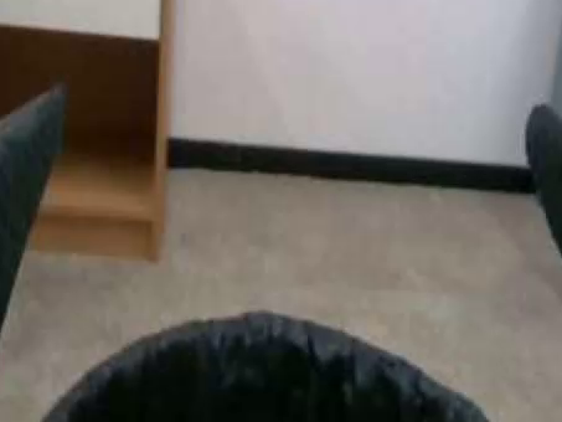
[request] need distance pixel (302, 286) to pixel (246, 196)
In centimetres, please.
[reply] 26.9 centimetres
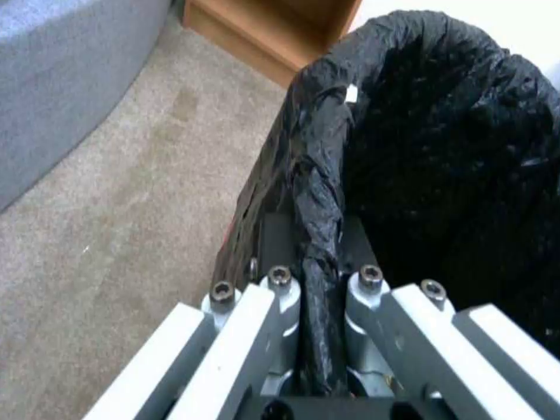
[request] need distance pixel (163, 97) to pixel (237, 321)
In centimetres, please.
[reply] 62.4 centimetres
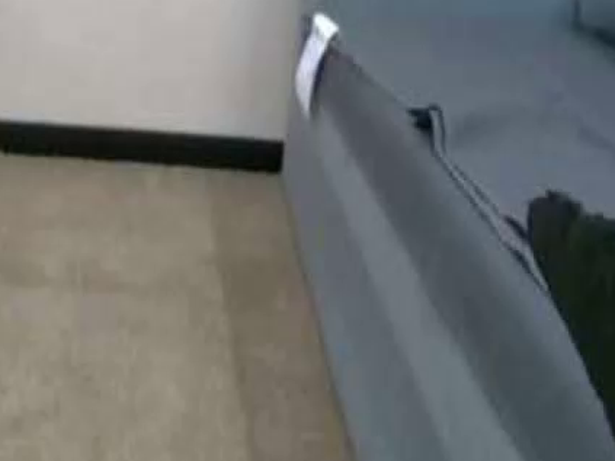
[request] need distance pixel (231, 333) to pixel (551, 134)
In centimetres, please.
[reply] 45.0 centimetres
